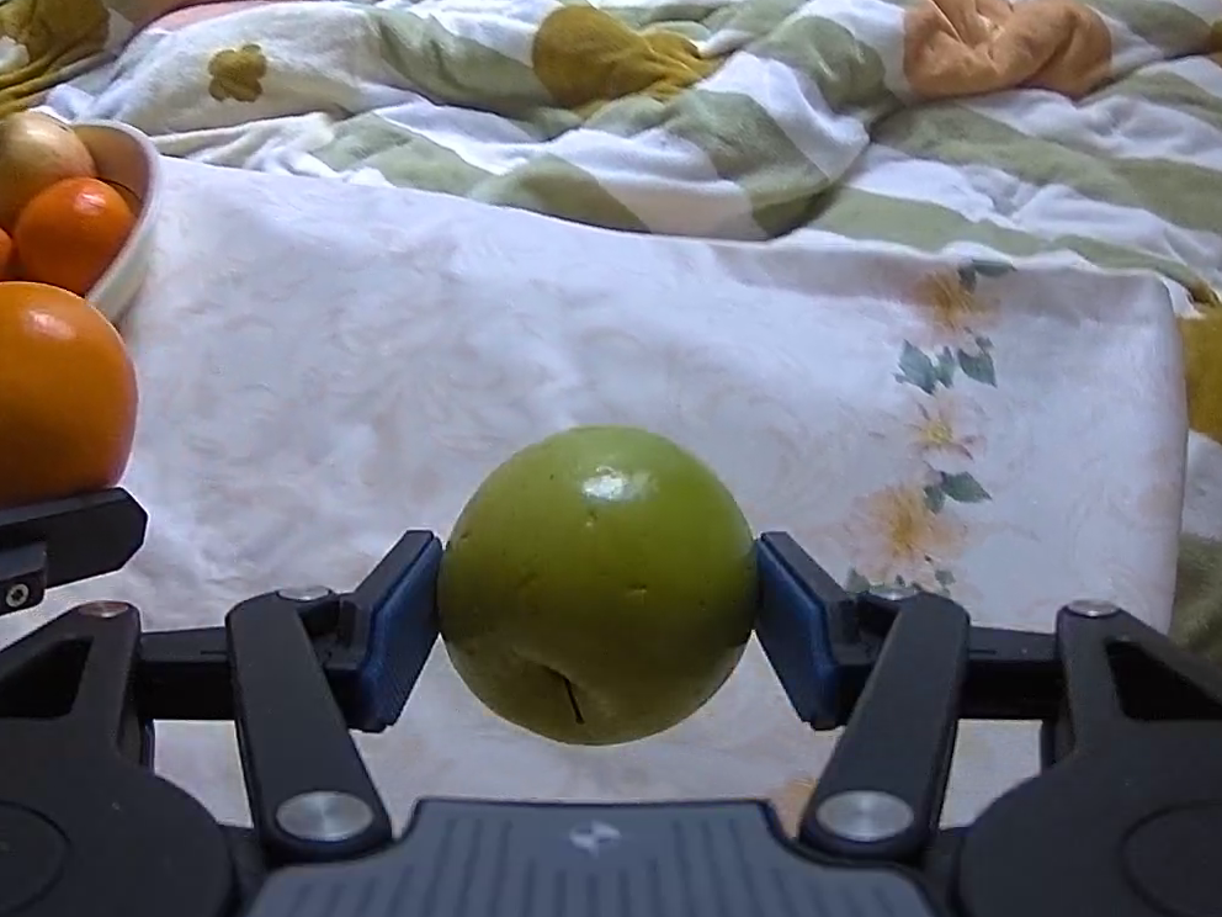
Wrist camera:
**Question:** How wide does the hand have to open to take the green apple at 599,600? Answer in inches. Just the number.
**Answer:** 1.8

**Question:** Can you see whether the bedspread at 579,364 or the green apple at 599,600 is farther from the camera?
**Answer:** bedspread

